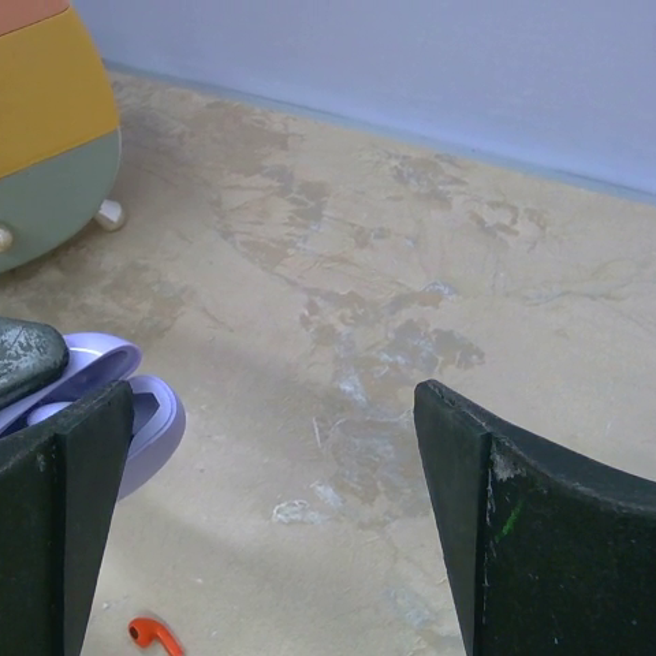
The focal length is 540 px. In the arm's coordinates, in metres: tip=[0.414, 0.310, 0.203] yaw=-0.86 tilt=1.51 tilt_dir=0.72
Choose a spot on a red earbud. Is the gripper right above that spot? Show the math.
Red earbud: pixel (146, 629)
Where the gripper would land: (315, 554)
Error right in the picture ≈ -0.090 m
Error up in the picture ≈ -0.037 m
Picture right, in the arm's axes = (cos(yaw), sin(yaw)) = (cos(-0.86), sin(-0.86)) = (0.652, -0.758)
Picture up, in the arm's axes = (-sin(yaw), cos(yaw)) = (0.758, 0.652)
Move = error right × picture right + error up × picture up = -0.090 × (0.652, -0.758) + (-0.037) × (0.758, 0.652) = (-0.087, 0.044) m
New position = tip + move = (0.414, 0.310) + (-0.087, 0.044) = (0.327, 0.354) m
Distance to move = √((-0.087)² + 0.044²) = 0.097 m
Lined up (within 0.02 m)? 0.097 ≥ 0.02, so no
